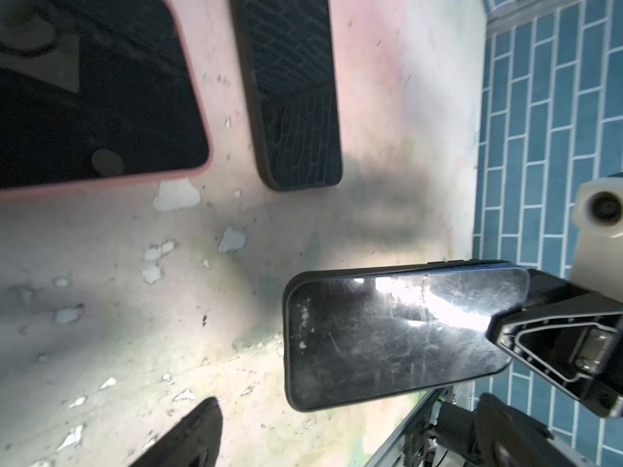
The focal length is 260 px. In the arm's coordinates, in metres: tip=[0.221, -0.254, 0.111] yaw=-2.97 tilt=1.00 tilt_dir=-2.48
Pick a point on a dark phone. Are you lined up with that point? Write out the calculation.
Dark phone: at (283, 31)
Spot straight below the gripper: (212, 348)
Offset right in the image ≈ 0.039 m
Offset up in the image ≈ 0.174 m
Image right, in the arm's axes = (cos(yaw), sin(yaw)) = (cos(-2.97), sin(-2.97)) = (-0.985, -0.171)
Image up, in the arm's axes = (-sin(yaw), cos(yaw)) = (0.171, -0.985)
Move = offset right · image right + offset up · image up = 0.039 · (-0.985, -0.171) + 0.174 · (0.171, -0.985) = (-0.009, -0.178) m
Goal = tip + move = (0.221, -0.254) + (-0.009, -0.178) = (0.212, -0.432) m
Length of the move = √((-0.009)² + (-0.178)²) = 0.178 m
Lined up (within 0.02 m)? 0.178 ≥ 0.02, so no
